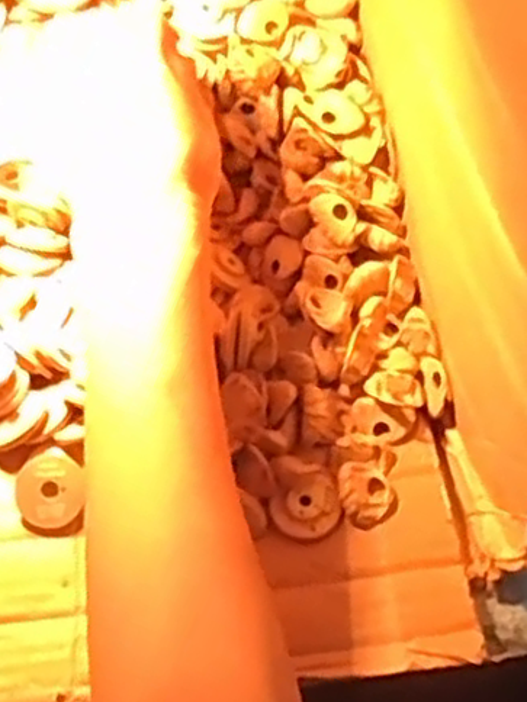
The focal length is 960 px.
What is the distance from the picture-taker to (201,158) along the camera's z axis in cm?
34.3

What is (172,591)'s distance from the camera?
259 millimetres

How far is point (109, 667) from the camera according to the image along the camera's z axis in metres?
0.258

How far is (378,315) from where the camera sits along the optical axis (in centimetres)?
40.0

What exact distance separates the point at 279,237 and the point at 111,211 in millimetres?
75

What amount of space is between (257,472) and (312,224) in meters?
0.114

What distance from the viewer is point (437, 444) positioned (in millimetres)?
383

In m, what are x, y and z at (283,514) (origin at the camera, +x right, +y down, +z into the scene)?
(0.008, 0.061, 0.362)

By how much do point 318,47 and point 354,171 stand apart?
0.061m

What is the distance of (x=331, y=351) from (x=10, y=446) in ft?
0.437

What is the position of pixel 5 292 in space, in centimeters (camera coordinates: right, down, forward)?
(-11.2, -2.5, 41.2)

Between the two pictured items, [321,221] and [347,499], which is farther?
[321,221]

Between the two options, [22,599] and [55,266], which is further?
[55,266]

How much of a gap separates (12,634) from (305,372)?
147mm

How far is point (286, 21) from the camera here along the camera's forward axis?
1.428ft

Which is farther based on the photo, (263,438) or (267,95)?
(267,95)

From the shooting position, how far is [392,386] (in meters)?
0.378

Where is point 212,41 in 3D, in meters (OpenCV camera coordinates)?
(-0.023, -0.143, 0.439)

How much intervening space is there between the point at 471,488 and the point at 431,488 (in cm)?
1.5

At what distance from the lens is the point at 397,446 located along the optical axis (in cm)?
38.0

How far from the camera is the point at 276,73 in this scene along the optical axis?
42.7 cm

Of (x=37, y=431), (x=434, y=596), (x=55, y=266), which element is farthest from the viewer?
(x=55, y=266)

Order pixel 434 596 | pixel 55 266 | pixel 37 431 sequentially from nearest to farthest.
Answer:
pixel 434 596
pixel 37 431
pixel 55 266
